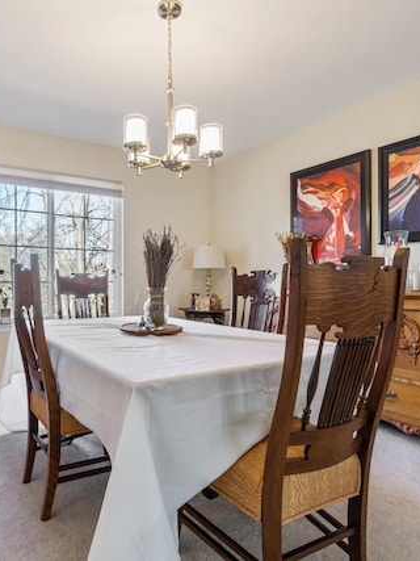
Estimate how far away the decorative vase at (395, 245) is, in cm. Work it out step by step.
Edges: (392, 230), (391, 265)
Physical size ≈ 25.4 cm
Size in the image = √((392 − 391)² + (265 − 230)²) = 35 px
Focal length ≈ 390 px
Distance = focal length × physical size / size in the image = 390 × 25.4 / 35 = 283.0 cm
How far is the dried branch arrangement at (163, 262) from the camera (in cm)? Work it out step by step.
Edges: (151, 229), (158, 291)
Physical size ≈ 30.2 cm
Size in the image = √((158 − 151)² + (291 − 229)²) = 62 px
Distance = focal length × physical size / size in the image = 390 × 30.2 / 62 = 190.0 cm
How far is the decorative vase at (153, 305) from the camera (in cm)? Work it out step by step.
Edges: (153, 287), (153, 329)
Physical size ≈ 21.3 cm
Size in the image = 329 − 287 = 42 px
Distance = focal length × physical size / size in the image = 390 × 21.3 / 42 = 197.8 cm
